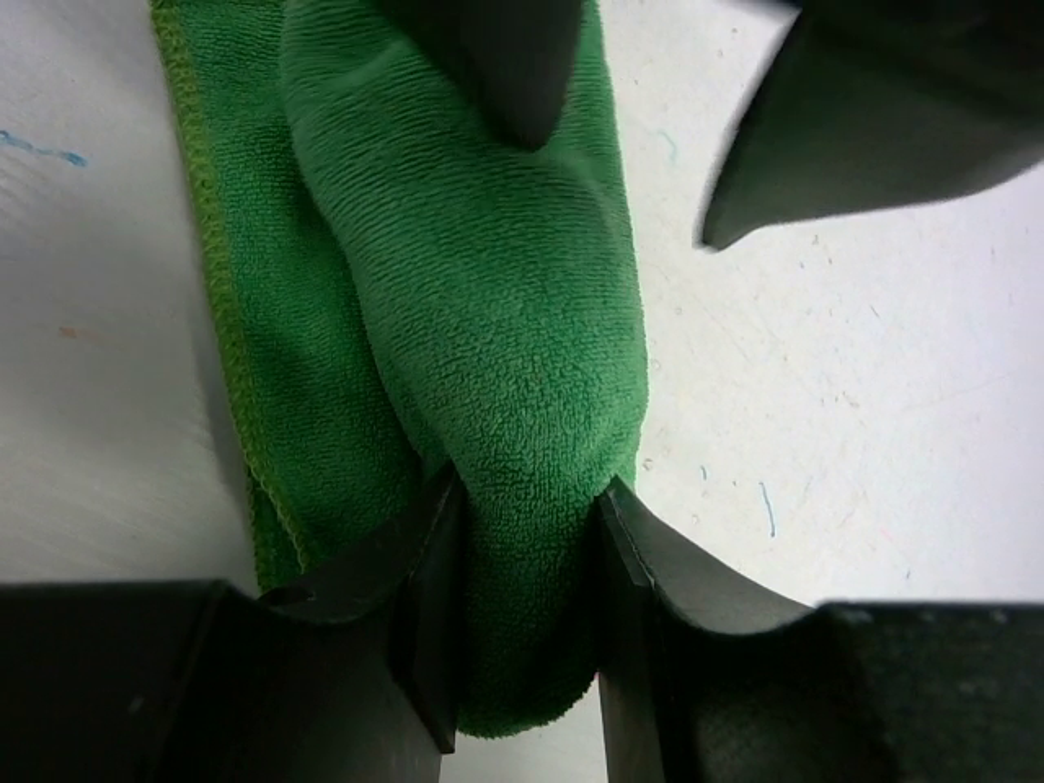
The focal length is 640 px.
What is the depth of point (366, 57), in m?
0.13
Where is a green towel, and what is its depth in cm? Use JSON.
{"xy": [421, 284], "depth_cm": 12.0}
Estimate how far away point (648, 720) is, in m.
0.07
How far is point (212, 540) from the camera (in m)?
0.14
